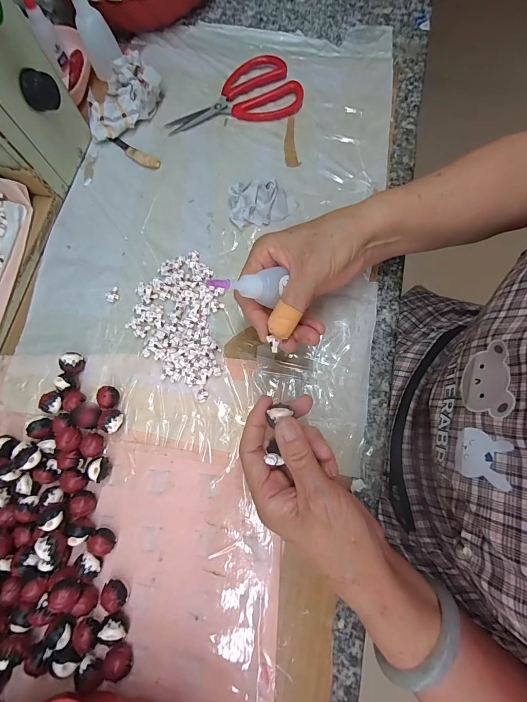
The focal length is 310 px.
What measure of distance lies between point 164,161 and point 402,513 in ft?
1.527

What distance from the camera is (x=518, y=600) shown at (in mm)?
170

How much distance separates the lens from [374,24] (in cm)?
43.6

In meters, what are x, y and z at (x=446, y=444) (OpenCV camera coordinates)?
(0.136, 0.069, 0.234)

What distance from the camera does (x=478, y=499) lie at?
0.649 ft

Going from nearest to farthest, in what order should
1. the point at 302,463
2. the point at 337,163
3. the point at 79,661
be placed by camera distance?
the point at 302,463 → the point at 79,661 → the point at 337,163

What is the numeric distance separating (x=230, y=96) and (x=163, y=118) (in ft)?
0.286

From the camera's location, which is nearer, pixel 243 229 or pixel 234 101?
pixel 243 229

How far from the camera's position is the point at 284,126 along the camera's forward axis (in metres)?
0.375

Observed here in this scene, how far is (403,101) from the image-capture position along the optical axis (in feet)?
1.289

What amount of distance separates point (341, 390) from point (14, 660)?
0.317 metres

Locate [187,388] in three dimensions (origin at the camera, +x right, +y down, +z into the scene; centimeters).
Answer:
(-7.1, 3.5, 29.3)

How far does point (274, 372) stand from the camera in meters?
0.294

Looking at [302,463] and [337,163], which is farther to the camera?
[337,163]

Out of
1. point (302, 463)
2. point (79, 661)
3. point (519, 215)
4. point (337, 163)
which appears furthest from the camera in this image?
point (337, 163)

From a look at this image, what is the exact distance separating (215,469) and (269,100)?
0.427m

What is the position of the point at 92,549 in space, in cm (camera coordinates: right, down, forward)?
(-13.4, 15.6, 24.7)

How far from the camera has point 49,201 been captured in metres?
0.346

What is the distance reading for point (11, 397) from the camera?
0.991 feet

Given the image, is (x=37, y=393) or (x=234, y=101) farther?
(x=234, y=101)

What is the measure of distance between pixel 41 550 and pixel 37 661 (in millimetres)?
79

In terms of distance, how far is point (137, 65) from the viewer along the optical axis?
1.264 feet

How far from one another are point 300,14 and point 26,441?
642 mm
